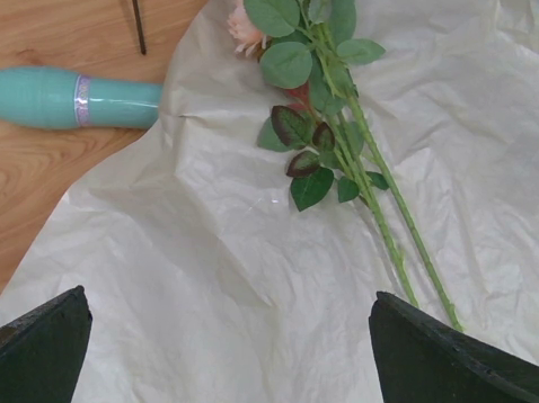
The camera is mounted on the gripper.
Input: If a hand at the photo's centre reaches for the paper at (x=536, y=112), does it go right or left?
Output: Right.
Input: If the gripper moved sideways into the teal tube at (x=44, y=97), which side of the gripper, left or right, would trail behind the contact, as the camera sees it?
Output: Right.
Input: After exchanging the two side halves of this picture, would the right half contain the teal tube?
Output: Yes.
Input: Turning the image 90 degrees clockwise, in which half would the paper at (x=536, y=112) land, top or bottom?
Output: Bottom.
